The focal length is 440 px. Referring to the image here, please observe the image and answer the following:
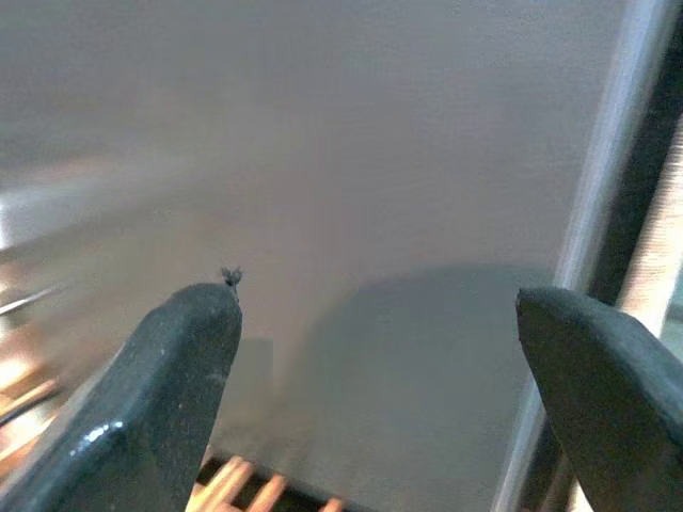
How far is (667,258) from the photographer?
187mm

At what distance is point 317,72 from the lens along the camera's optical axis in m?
0.207

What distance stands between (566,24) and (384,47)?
72mm

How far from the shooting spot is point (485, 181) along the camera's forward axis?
0.653 feet

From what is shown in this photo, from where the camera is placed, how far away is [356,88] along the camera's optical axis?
20.2 cm

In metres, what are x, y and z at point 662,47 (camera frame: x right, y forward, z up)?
(0.120, 0.162, 0.079)

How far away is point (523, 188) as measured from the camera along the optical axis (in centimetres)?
19.5

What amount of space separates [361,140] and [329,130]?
0.017m

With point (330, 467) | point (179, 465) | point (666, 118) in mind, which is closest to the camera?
point (179, 465)

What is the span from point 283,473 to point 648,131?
31.6cm

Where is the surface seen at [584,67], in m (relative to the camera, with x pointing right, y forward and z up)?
(0.096, 0.170, 0.075)

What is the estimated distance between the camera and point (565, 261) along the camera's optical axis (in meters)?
0.202

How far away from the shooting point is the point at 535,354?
93 mm

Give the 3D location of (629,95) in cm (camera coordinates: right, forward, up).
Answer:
(11.4, 17.0, 6.4)

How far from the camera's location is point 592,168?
18.3 centimetres

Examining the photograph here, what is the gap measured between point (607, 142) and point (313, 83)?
132mm

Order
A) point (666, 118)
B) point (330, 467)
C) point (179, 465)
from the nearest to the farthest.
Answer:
point (179, 465) < point (666, 118) < point (330, 467)

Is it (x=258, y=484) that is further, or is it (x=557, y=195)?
(x=258, y=484)

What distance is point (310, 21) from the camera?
19.9 cm

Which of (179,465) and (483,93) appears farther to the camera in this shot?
(483,93)

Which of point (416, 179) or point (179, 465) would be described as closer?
point (179, 465)

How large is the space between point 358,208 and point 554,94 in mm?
102
